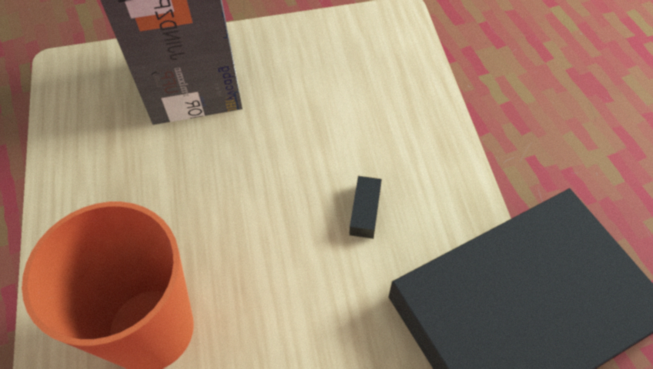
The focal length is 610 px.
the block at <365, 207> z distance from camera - 424 millimeters
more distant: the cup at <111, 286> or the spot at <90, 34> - The spot at <90, 34>
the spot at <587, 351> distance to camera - 356 millimeters
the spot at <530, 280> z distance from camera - 379 millimeters
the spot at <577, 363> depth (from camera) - 353 millimeters
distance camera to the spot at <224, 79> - 452 millimeters
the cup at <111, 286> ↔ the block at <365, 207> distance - 173 millimeters
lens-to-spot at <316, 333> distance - 393 millimeters
